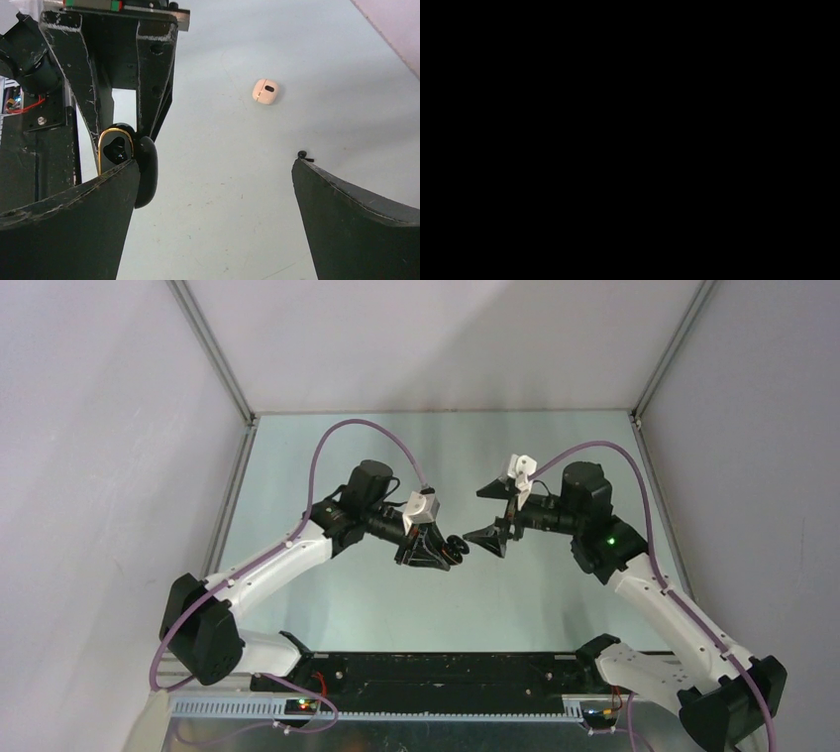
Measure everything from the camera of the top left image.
the closed cream-white case at pixel (265, 91) distance from fingertips: 0.378 m
